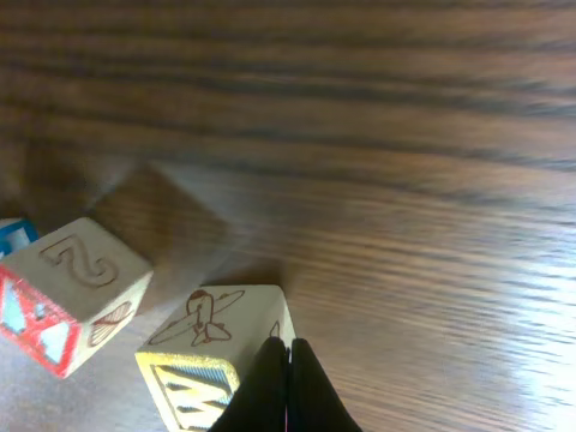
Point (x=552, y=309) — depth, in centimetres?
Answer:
8.7 cm
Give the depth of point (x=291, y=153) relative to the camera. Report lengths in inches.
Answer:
3.7 in
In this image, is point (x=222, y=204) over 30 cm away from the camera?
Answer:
No
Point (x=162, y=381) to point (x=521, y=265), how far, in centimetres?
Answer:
9.1 cm
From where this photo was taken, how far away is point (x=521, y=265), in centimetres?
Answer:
8.6 cm
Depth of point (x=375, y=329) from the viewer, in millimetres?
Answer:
106 mm
